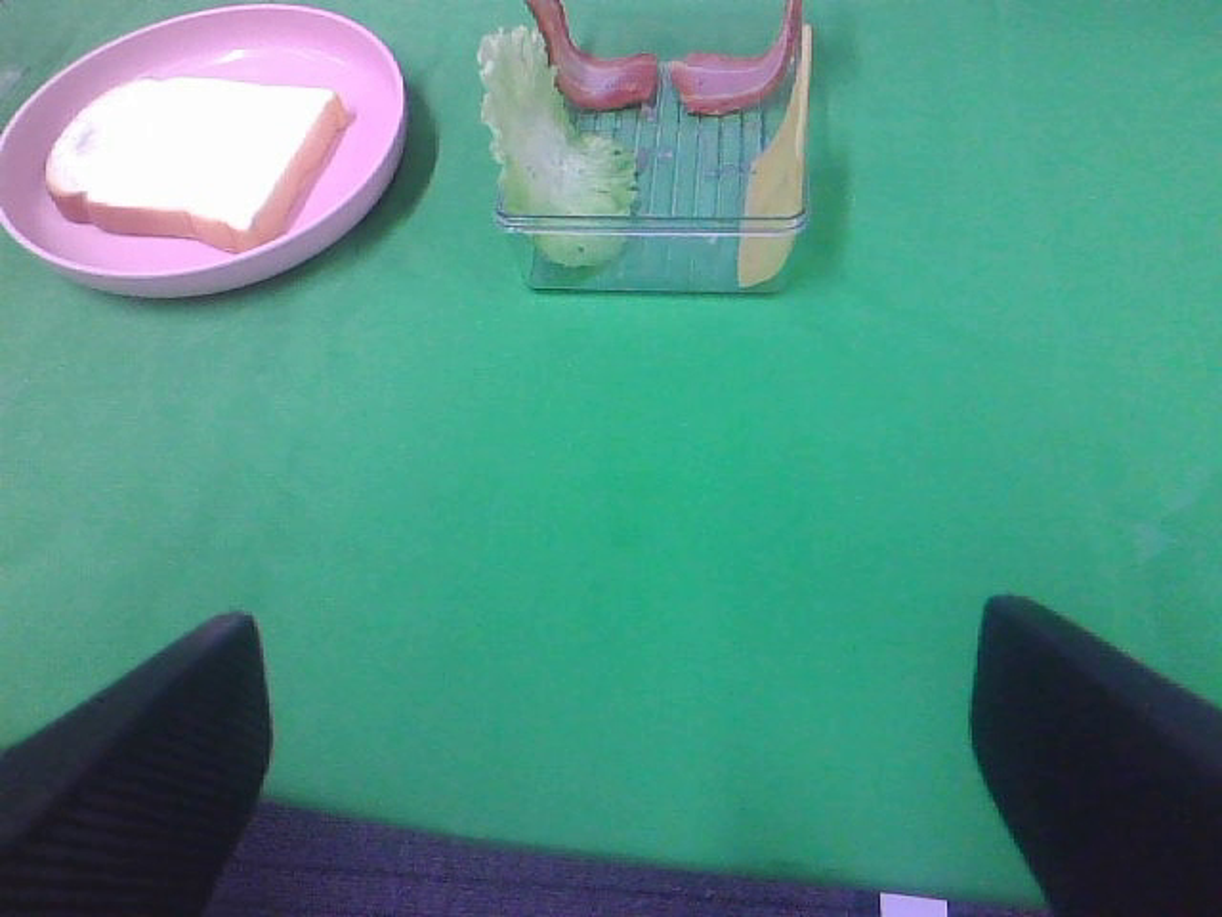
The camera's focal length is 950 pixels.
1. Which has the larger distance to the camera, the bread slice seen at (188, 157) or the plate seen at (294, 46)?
The plate is deeper.
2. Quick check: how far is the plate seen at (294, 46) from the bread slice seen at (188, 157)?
approx 11.2 centimetres
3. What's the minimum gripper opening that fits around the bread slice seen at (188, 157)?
Around 13.1 centimetres across.
